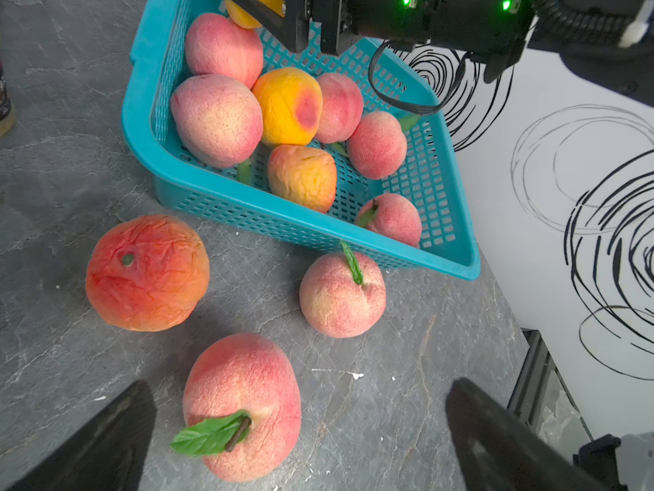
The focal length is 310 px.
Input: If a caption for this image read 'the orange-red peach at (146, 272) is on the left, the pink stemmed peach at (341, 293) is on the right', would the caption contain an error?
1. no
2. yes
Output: 1
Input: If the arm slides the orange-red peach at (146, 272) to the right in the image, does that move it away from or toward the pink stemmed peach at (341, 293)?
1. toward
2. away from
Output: 1
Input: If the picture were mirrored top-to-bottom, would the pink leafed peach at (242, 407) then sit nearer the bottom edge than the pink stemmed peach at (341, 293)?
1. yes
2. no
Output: 2
